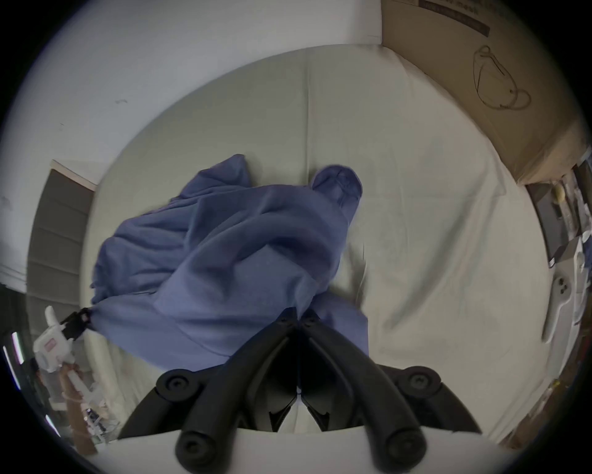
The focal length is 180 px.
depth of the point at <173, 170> 9.9 in
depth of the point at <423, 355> 4.4 in
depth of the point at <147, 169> 11.4 in
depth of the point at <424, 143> 6.5 in
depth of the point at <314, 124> 8.0 in
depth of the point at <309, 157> 7.5 in
